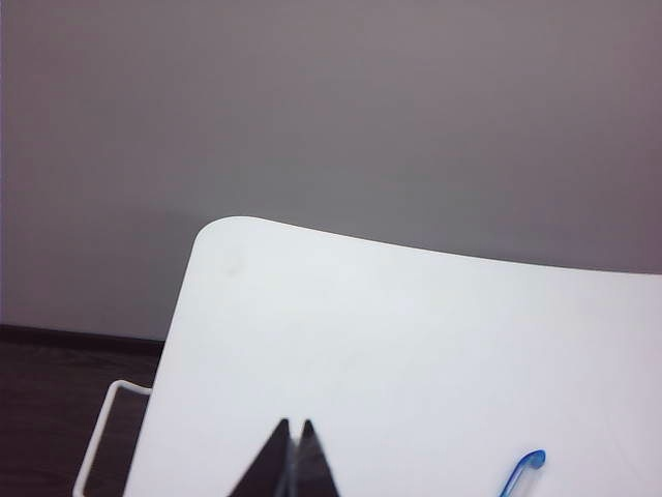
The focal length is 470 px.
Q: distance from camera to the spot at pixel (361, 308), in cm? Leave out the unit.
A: 41.5
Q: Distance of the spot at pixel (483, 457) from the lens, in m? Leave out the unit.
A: 0.324
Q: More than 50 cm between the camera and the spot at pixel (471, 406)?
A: no
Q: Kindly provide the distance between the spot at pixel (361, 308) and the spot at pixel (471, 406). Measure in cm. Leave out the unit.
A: 12.0
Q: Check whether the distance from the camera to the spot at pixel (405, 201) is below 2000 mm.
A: yes
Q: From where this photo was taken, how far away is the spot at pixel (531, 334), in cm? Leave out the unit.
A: 43.0
